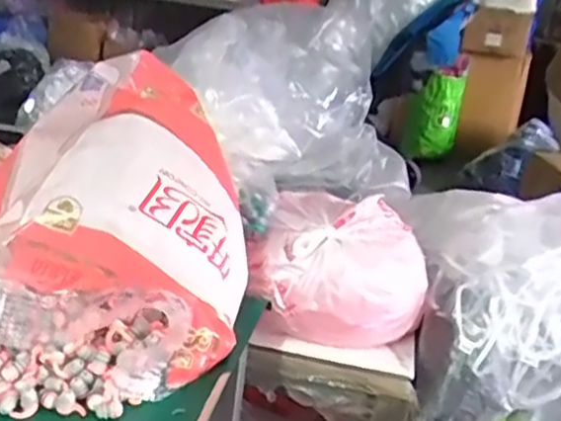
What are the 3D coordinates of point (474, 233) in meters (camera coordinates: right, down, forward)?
(0.246, 0.029, 0.893)

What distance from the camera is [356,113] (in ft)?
3.589

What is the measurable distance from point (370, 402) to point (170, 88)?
421 millimetres

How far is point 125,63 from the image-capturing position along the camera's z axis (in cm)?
77.1

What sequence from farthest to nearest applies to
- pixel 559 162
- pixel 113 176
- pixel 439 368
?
pixel 559 162 > pixel 439 368 > pixel 113 176

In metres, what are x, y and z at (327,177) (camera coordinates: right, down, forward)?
(0.075, -0.053, 1.119)

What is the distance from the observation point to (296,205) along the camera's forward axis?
0.912 metres

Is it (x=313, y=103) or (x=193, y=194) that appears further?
(x=313, y=103)

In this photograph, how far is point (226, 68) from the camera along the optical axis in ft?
3.524

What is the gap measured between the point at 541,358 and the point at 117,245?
0.496 m

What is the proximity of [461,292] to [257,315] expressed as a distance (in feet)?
0.806

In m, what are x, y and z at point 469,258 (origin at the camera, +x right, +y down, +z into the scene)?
(0.245, 0.062, 0.912)

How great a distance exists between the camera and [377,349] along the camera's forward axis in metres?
0.813

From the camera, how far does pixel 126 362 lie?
0.580 metres

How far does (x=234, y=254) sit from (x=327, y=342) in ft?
0.624

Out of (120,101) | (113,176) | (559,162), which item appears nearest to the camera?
(113,176)

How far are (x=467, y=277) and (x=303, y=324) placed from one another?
0.210 m

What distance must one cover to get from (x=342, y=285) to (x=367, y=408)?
0.155 m

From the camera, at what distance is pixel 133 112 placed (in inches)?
27.40

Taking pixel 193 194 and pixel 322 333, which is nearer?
pixel 193 194

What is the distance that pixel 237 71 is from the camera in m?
1.079

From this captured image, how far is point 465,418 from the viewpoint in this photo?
0.787 m
